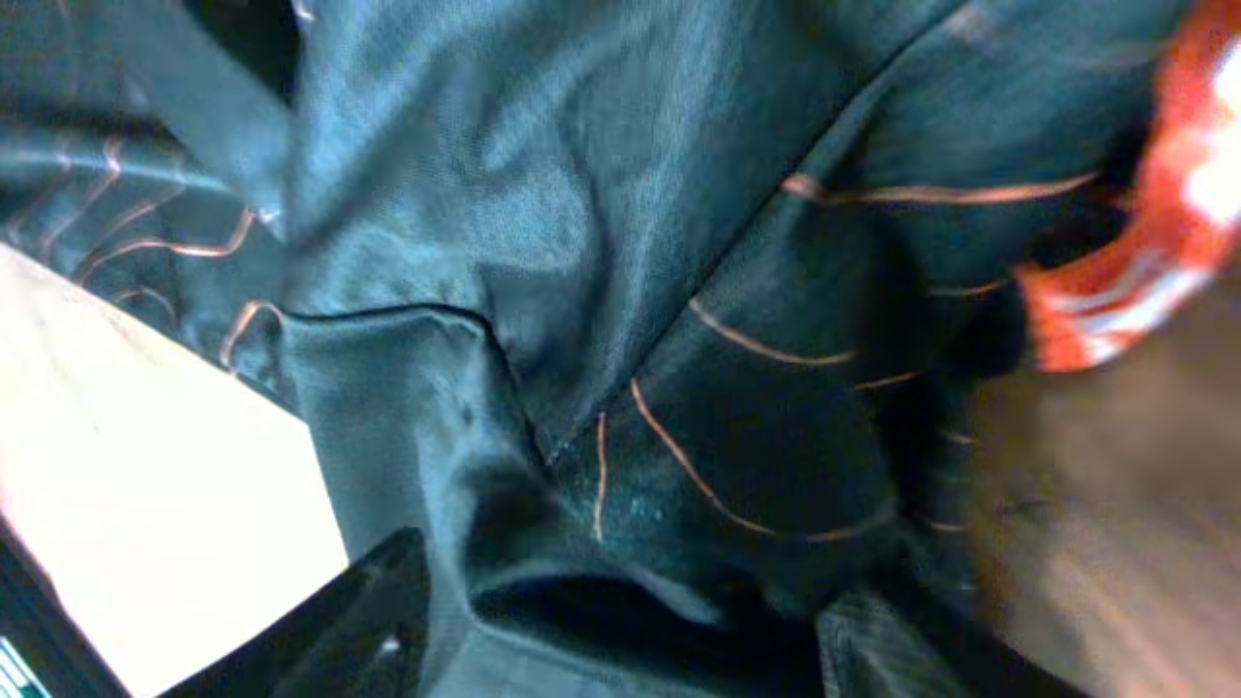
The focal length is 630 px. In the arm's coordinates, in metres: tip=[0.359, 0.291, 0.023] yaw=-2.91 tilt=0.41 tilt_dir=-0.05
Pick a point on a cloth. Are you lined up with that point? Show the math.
Cloth: pixel (596, 245)
Spot straight below the gripper: (613, 577)
Gap right in the image ≈ -0.006 m
Gap up in the image ≈ 0.048 m
Image right, in the arm's axes = (cos(yaw), sin(yaw)) = (cos(-2.91), sin(-2.91)) = (-0.973, -0.230)
Image up, in the arm's axes = (-sin(yaw), cos(yaw)) = (0.230, -0.973)
Move = gap right * image right + gap up * image up = -0.006 * (-0.973, -0.230) + 0.048 * (0.230, -0.973) = (0.017, -0.045) m
New position = tip + move = (0.359, 0.291) + (0.017, -0.045) = (0.376, 0.246) m
Length of the move = sqrt(0.017^2 + (-0.045)^2) = 0.048 m
Lined up (within 0.02 m)? 0.048 >= 0.02, so no
